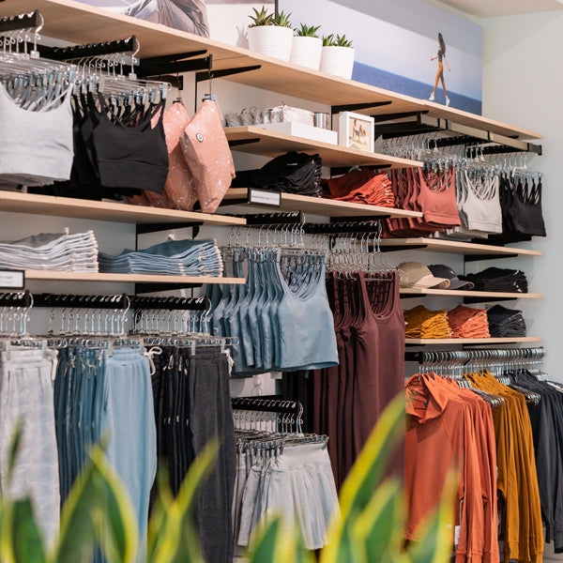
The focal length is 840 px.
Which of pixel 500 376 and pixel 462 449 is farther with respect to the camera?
pixel 500 376

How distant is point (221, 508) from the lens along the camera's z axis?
323 cm

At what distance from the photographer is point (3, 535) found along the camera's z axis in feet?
1.58

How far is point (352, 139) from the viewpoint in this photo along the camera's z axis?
14.2ft

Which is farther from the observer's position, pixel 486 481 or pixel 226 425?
pixel 486 481

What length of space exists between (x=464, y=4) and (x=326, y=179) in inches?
85.7

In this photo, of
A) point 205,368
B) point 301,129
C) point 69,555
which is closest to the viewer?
point 69,555

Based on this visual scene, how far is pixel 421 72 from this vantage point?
5.56 metres

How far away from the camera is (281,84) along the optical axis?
4305 mm

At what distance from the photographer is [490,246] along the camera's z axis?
5473 millimetres

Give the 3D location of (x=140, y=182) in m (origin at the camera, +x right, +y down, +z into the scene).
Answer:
(-0.52, -0.36, 3.07)

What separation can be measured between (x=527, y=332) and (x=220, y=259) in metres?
3.13

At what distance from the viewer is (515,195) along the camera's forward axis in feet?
18.2

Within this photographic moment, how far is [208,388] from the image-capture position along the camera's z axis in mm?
3236

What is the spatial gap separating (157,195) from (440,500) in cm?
298

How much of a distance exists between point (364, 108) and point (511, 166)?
1461mm

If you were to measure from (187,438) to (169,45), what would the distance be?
1.62m

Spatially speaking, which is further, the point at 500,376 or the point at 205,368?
the point at 500,376

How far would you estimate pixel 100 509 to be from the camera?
514mm

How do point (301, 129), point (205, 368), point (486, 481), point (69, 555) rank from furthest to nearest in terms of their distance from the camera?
point (486, 481), point (301, 129), point (205, 368), point (69, 555)

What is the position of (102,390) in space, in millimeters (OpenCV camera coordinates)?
(-616, 377, 2881)

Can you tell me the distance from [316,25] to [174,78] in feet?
4.44

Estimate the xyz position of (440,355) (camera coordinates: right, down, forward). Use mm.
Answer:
(960, 445, 5043)
